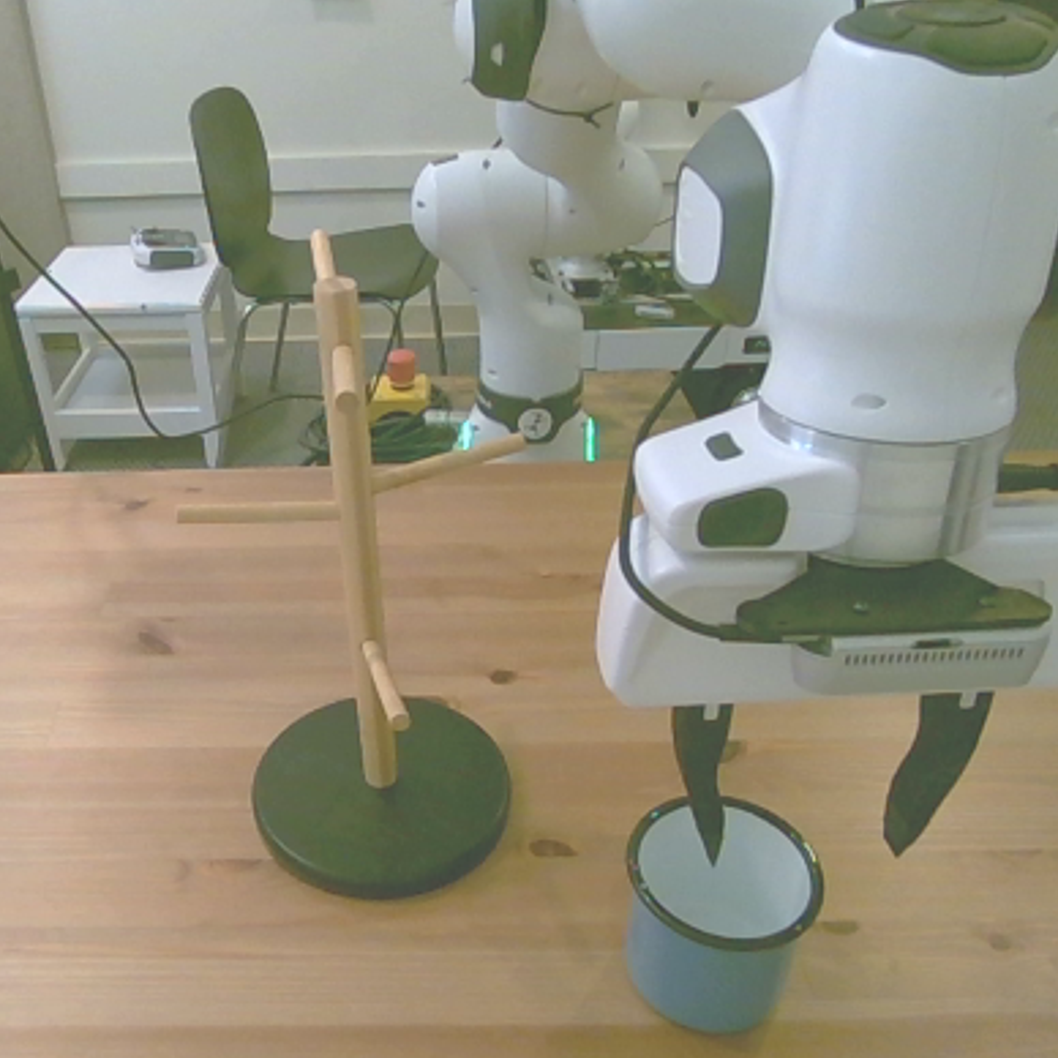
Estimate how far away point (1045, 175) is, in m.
0.323
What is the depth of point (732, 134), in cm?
41.4
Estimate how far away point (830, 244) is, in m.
0.349
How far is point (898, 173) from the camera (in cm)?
32.7
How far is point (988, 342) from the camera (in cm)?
34.7
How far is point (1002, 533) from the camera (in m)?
0.402
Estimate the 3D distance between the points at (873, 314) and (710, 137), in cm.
12.3
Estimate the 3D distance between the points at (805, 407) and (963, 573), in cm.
10.4
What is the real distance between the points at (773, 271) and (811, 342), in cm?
3.7
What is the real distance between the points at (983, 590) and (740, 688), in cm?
10.0
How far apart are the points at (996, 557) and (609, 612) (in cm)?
14.7
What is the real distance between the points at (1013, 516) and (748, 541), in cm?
11.1
